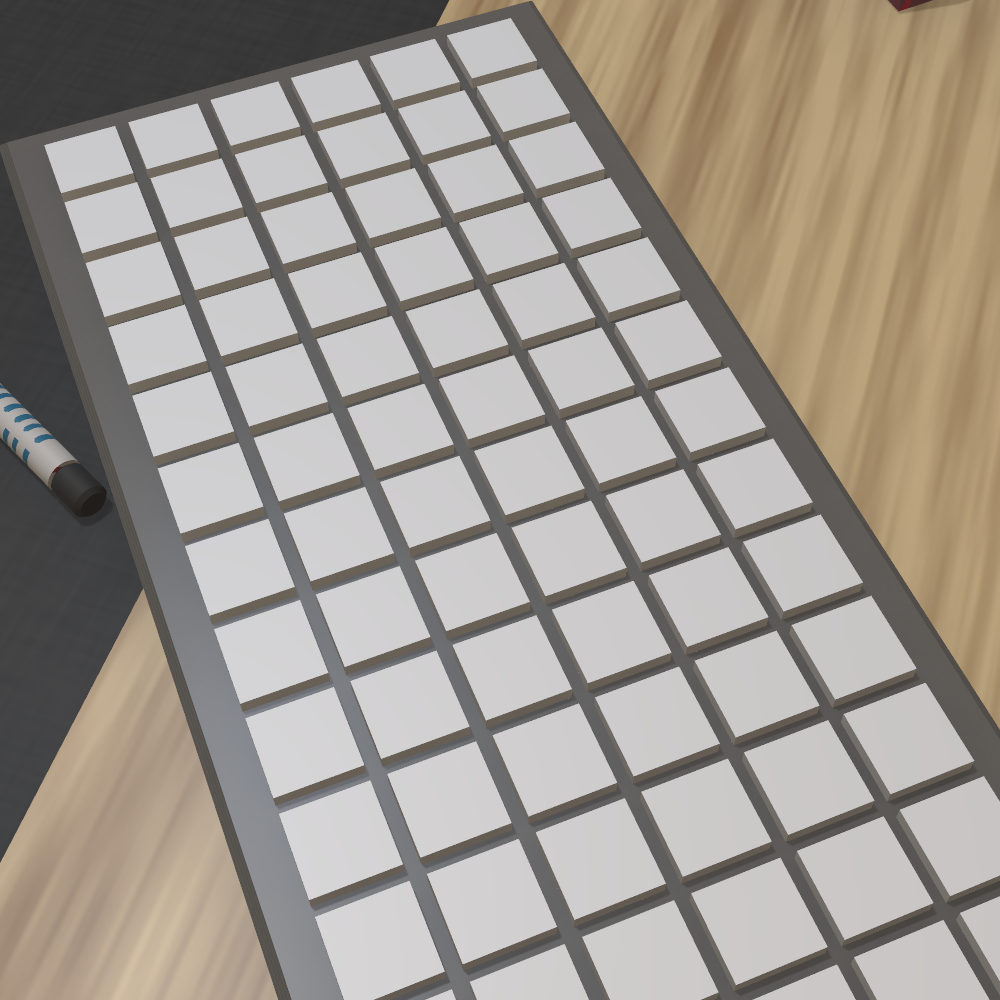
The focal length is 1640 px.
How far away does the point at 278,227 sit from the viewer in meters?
0.347

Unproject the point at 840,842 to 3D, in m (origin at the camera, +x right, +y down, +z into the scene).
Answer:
(0.055, 0.056, 0.267)

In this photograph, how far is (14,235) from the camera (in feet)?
1.223

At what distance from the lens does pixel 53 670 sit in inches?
12.15

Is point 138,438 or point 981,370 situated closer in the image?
point 138,438

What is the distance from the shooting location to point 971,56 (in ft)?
1.315

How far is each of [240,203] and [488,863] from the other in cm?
15.8

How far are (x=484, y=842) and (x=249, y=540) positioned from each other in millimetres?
72

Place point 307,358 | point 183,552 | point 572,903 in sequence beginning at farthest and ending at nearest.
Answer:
point 307,358, point 183,552, point 572,903

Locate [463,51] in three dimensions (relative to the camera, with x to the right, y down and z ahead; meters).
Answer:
(-0.008, -0.103, 0.378)

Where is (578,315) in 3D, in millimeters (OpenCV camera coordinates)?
(16, -37, 332)

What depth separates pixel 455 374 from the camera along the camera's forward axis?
0.324m

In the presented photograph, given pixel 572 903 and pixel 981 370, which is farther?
pixel 981 370

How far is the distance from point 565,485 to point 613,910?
8.2 cm

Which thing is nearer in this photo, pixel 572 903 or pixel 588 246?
pixel 572 903

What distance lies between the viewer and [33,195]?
0.357 meters

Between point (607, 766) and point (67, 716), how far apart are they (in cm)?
10.2

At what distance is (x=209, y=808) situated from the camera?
11.43 inches

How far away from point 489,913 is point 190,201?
0.171 meters

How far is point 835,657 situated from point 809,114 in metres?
0.158

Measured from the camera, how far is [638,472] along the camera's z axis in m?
0.311

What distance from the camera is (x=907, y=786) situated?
0.273 meters

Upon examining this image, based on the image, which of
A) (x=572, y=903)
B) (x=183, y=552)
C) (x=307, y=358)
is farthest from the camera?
(x=307, y=358)
